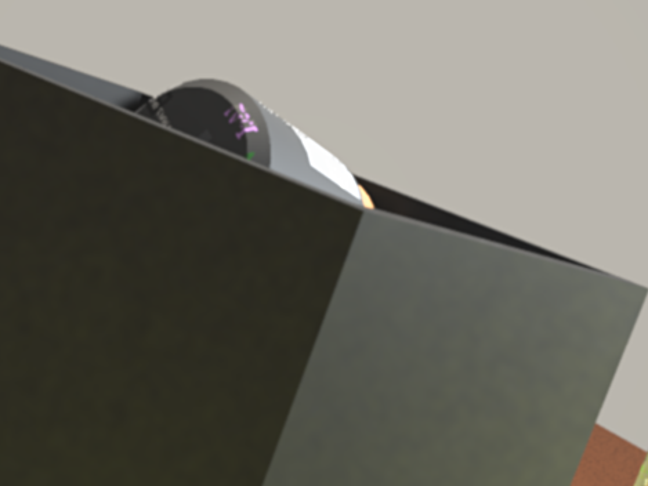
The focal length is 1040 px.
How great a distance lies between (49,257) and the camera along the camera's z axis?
11.71 inches

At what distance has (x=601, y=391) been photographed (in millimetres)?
398

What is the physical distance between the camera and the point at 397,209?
45.5cm

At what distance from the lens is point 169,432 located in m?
0.26

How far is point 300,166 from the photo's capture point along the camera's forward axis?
0.39 meters

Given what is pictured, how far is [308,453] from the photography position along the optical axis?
25.4 cm

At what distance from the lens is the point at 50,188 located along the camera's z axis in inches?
11.85

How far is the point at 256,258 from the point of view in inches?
9.97

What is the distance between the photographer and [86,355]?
0.930 feet
